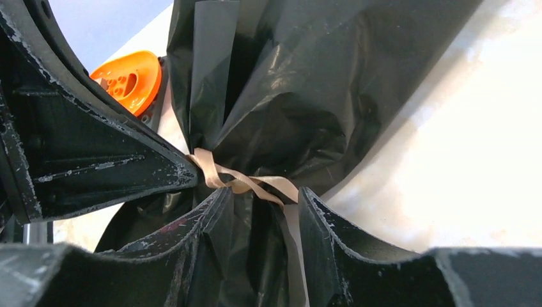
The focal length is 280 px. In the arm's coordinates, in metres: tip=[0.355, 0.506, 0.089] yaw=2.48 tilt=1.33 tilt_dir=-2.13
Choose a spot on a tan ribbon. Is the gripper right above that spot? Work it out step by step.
Tan ribbon: pixel (243, 183)
Going straight down, the gripper lands at: (280, 204)
Offset right in the picture: about -0.013 m
Offset up in the picture: about 0.009 m
Picture right, in the arm's axes = (cos(yaw), sin(yaw)) = (cos(2.48), sin(2.48)) = (-0.789, 0.614)
Picture up, in the arm's axes = (-sin(yaw), cos(yaw)) = (-0.614, -0.789)
Move = offset right * picture right + offset up * picture up = -0.013 * (-0.789, 0.614) + 0.009 * (-0.614, -0.789) = (0.005, -0.015) m
Target = tip + move = (0.355, 0.506) + (0.005, -0.015) = (0.360, 0.491) m
Length of the move = sqrt(0.005^2 + (-0.015)^2) = 0.016 m
Lined up (within 0.02 m)? 0.016 < 0.02, so yes
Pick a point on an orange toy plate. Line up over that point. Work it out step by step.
Orange toy plate: pixel (130, 73)
Going straight down, the gripper lands at: (280, 204)
Offset right in the picture: about -0.184 m
Offset up in the picture: about 0.175 m
Picture right, in the arm's axes = (cos(yaw), sin(yaw)) = (cos(2.48), sin(2.48)) = (-0.789, 0.614)
Picture up, in the arm's axes = (-sin(yaw), cos(yaw)) = (-0.614, -0.789)
Move = offset right * picture right + offset up * picture up = -0.184 * (-0.789, 0.614) + 0.175 * (-0.614, -0.789) = (0.038, -0.251) m
Target = tip + move = (0.355, 0.506) + (0.038, -0.251) = (0.393, 0.255) m
Length of the move = sqrt(0.038^2 + (-0.251)^2) = 0.254 m
Lined up before moving (within 0.02 m)? 0.254 >= 0.02, so no
